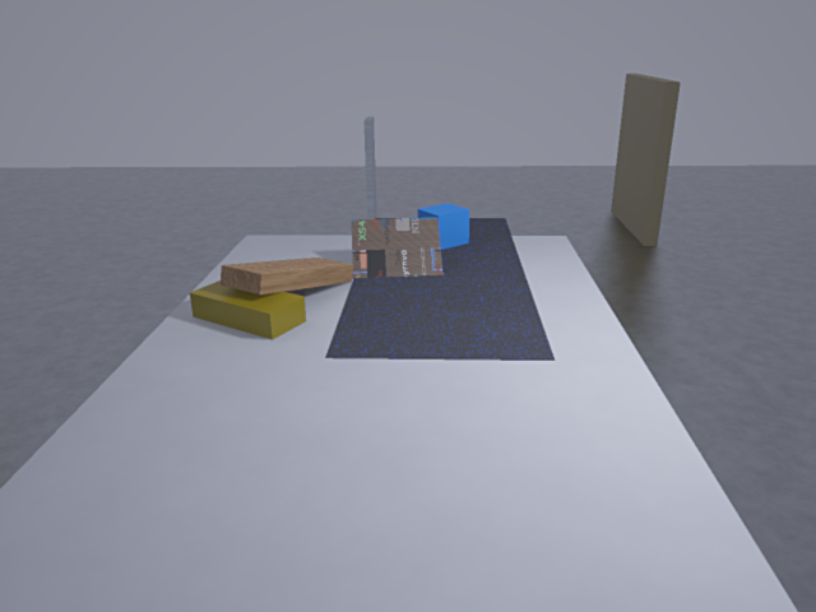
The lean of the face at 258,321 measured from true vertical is 0 deg.
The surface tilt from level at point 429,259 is 44 deg.
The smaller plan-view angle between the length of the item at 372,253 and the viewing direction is 86 deg.
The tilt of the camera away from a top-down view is 67 deg.
